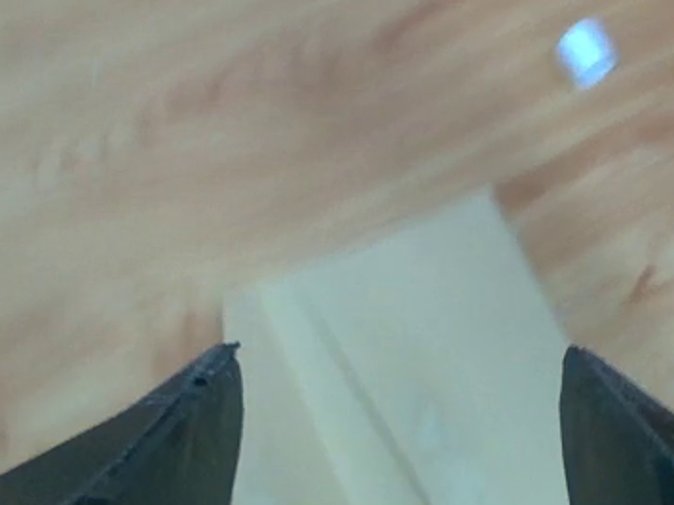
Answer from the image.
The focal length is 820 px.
Input: Depth reading at the cap at 581,50?
Output: About 14.4 inches.
Input: Next, the distance between the cap at 581,50 and the spot at pixel 316,329.
Output: About 6.8 inches.
Input: How far away from the viewer does the spot at pixel 557,441 sit?
Output: About 12.9 inches.
Input: Tell me the distance from the viewpoint to the spot at pixel 485,103.
Output: About 14.8 inches.
Input: Distance of the spot at pixel 485,103 relative to the spot at pixel 369,354?
Output: About 5.0 inches.
Input: What's the distance from my viewpoint to the spot at pixel 150,187?
Output: About 14.8 inches.
